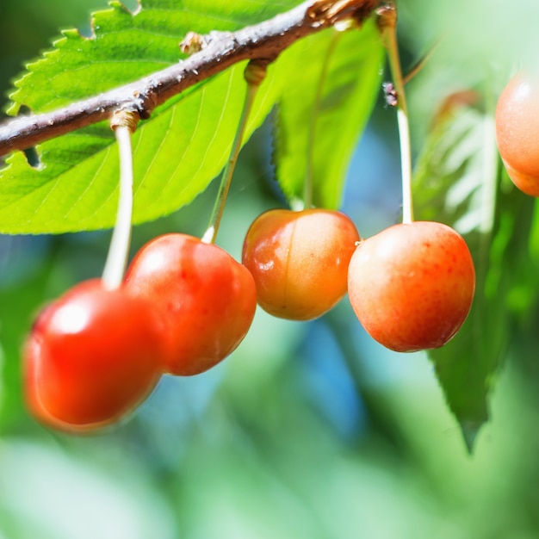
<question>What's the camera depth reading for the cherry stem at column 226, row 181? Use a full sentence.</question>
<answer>Relative to the camera, the cherry stem at column 226, row 181 sits at a depth of 172 mm.</answer>
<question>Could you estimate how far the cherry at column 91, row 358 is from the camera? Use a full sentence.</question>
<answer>The camera's distance to the cherry at column 91, row 358 comes out to 129 mm.</answer>
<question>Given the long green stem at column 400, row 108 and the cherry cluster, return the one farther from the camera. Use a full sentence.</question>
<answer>Measured from the camera, the farther of the long green stem at column 400, row 108 and the cherry cluster is the long green stem.</answer>
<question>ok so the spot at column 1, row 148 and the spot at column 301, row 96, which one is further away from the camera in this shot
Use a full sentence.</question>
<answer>When the spot at column 1, row 148 and the spot at column 301, row 96 are compared by camera distance, the farther is the spot at column 301, row 96.</answer>
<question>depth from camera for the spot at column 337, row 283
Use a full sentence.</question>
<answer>The depth at the spot at column 337, row 283 is 172 mm.</answer>
